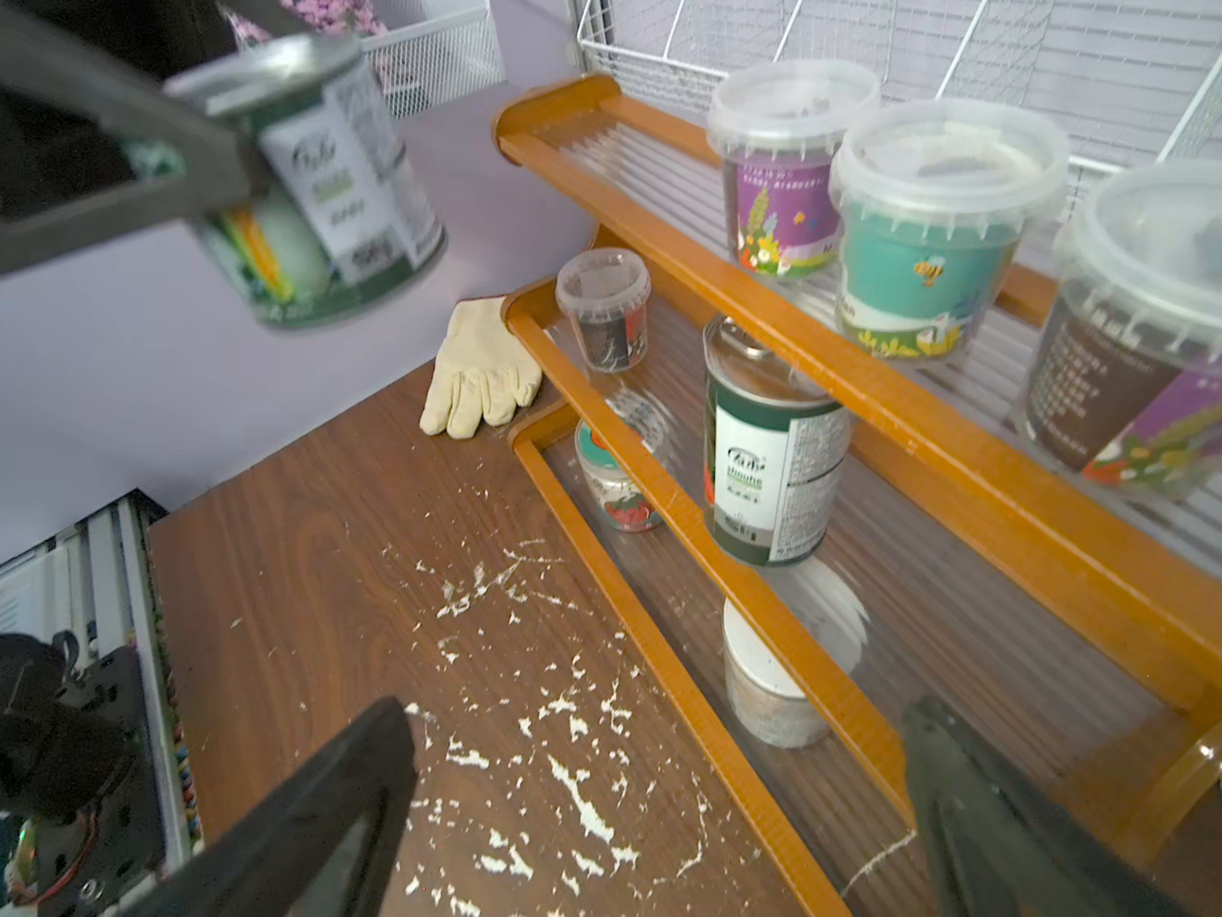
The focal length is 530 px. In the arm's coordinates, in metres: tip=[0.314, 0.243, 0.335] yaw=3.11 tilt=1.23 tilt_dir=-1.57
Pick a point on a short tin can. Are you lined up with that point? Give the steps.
Short tin can: pixel (776, 425)
Where the gripper would land if lowered vertically: (706, 905)
Error right in the picture ≈ 0.045 m
Error up in the picture ≈ 0.124 m
Picture right, in the arm's axes = (cos(yaw), sin(yaw)) = (cos(3.11), sin(3.11)) = (-1.000, 0.032)
Picture up, in the arm's axes = (-sin(yaw), cos(yaw)) = (-0.032, -1.000)
Move = error right × picture right + error up × picture up = 0.045 × (-1.000, 0.032) + 0.124 × (-0.032, -1.000) = (-0.049, -0.123) m
Goal = tip + move = (0.314, 0.243) + (-0.049, -0.123) = (0.265, 0.120) m
Distance to move = √((-0.049)² + (-0.123)²) = 0.132 m
Lined up (within 0.02 m)? 0.132 ≥ 0.02, so no
